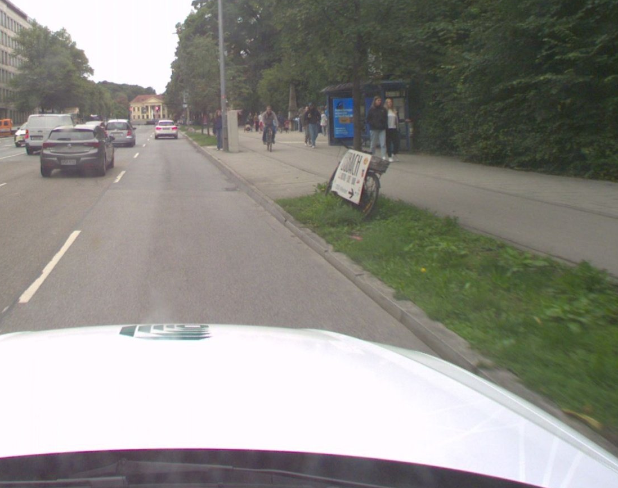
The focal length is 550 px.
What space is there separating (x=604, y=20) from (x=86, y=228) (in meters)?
10.2

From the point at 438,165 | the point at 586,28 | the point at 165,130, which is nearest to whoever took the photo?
the point at 586,28

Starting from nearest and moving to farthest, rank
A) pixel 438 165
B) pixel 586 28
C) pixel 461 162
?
pixel 586 28
pixel 438 165
pixel 461 162

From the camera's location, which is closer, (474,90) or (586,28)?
(586,28)

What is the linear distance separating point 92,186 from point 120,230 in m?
4.97

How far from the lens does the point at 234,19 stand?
5722cm

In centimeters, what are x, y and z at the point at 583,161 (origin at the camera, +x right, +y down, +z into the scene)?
(504, -170, 1222)

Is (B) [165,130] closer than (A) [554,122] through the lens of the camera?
No

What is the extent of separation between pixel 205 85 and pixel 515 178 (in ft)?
61.9

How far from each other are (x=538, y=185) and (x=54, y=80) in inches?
2895

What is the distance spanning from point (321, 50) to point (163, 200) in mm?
4007

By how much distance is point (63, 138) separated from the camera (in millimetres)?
12845

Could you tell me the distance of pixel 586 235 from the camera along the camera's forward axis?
21.9ft

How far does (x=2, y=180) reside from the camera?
1227 cm

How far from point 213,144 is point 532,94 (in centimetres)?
1701

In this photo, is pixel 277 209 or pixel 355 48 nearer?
pixel 355 48

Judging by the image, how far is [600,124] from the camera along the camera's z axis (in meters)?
11.9

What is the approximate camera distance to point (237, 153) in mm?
19794

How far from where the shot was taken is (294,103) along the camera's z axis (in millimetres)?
48133

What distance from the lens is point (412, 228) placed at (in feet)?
23.0

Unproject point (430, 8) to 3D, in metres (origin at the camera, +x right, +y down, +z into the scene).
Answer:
(1.66, -3.22, 7.84)

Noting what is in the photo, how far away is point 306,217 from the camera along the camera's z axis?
26.9 feet

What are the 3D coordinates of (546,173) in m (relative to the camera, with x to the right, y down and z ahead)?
(4.40, -1.47, 12.24)
